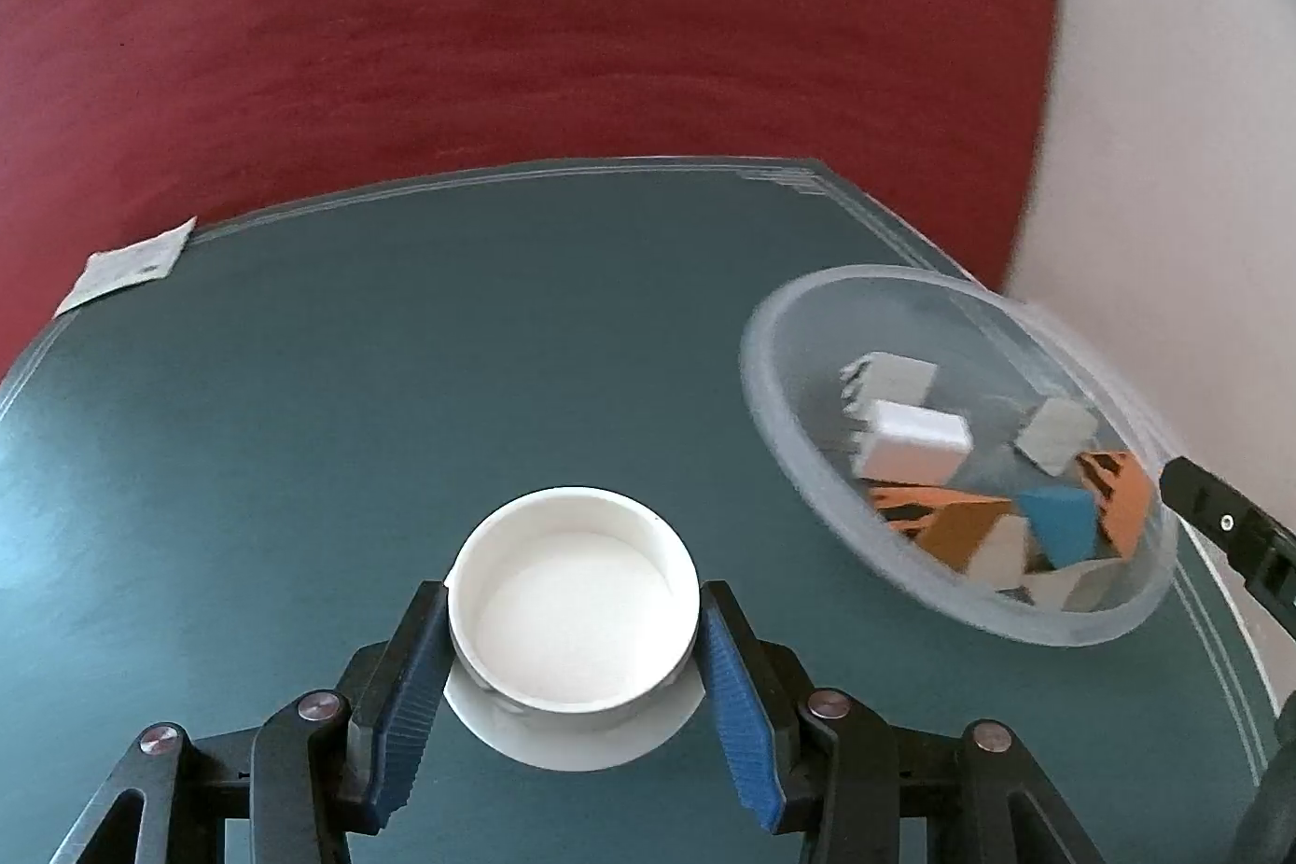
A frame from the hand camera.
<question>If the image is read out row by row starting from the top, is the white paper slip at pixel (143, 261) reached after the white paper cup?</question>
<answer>no</answer>
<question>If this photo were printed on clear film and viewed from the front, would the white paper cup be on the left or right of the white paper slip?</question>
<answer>right</answer>
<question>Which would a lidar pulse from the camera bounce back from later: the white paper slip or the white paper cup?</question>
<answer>the white paper slip</answer>
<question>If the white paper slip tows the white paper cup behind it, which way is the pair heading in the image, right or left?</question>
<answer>left</answer>
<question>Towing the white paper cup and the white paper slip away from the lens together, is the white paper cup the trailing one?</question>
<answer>yes</answer>
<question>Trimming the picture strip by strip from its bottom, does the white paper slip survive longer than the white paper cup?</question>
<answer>yes</answer>
